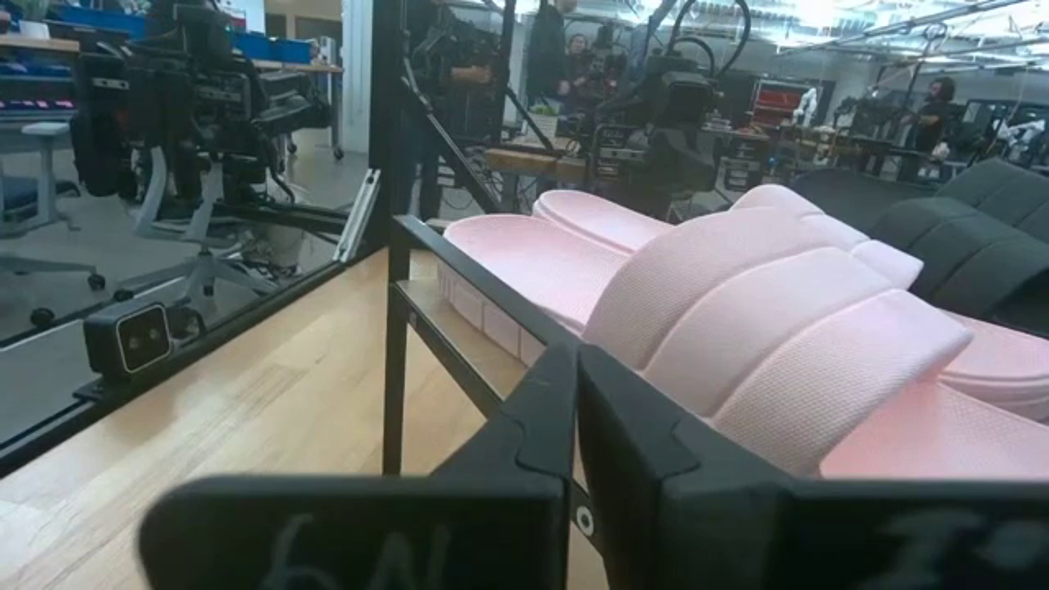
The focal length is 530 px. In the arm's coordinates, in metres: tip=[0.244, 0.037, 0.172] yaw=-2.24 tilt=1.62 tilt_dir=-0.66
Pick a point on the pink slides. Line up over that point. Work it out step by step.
Pink slides: at (771, 328)
Where the gripper would land: below the picture
Offset right in the picture ≈ 0.051 m
Offset up in the picture ≈ 0.026 m
Picture right, in the arm's axes = (cos(yaw), sin(yaw)) = (cos(-2.24), sin(-2.24)) = (-0.620, -0.784)
Picture up, in the arm's axes = (-sin(yaw), cos(yaw)) = (0.784, -0.620)
Move = offset right × picture right + offset up × picture up = 0.051 × (-0.620, -0.784) + 0.026 × (0.784, -0.620) = (-0.011, -0.056) m
New position = tip + move = (0.244, 0.037) + (-0.011, -0.056) = (0.233, -0.019) m
Length of the move = √((-0.011)² + (-0.056)²) = 0.057 m
Lined up before the move (within 0.02 m)? 0.057 ≥ 0.02, so no
